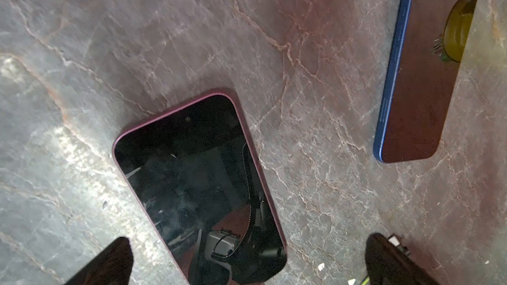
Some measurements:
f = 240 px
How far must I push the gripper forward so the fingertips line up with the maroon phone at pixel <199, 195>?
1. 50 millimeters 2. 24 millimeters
1
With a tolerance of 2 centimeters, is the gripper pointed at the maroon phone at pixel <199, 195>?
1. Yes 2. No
2
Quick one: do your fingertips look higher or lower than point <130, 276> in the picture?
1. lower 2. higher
2
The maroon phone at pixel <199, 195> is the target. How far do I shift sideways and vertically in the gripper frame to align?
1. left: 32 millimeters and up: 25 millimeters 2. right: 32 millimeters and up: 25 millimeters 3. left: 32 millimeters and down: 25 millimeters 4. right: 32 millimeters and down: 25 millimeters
3
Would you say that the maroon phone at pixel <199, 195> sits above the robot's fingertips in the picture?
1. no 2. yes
2
